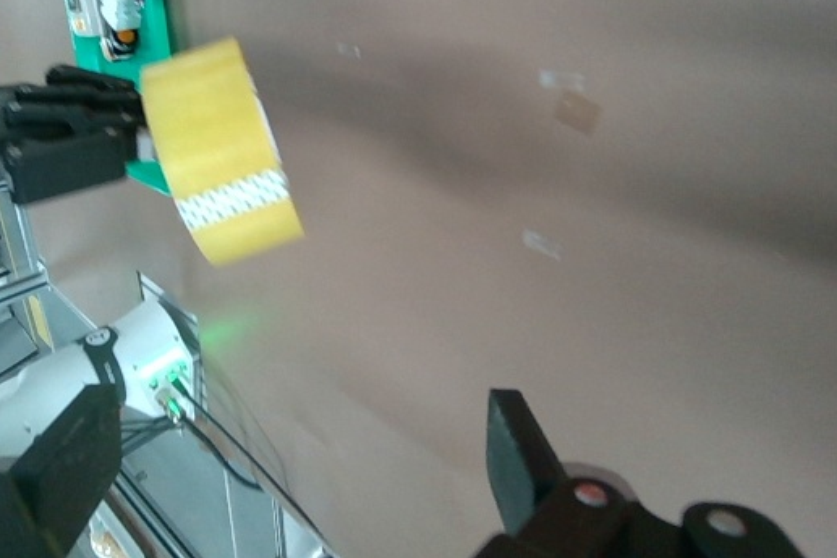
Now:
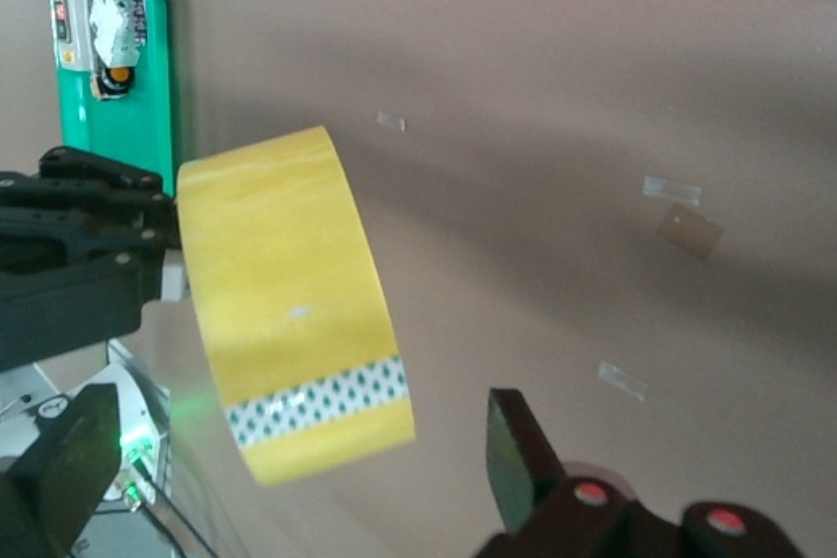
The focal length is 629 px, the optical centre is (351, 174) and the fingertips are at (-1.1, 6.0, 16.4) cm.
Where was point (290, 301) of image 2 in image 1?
[213, 142]
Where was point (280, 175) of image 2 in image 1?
[206, 67]
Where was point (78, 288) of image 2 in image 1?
[84, 151]
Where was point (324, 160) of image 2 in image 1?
[233, 56]
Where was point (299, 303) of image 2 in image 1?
[218, 143]
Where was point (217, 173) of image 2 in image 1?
[165, 70]
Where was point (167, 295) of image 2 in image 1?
[142, 156]
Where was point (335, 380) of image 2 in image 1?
[239, 184]
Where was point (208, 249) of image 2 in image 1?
[161, 116]
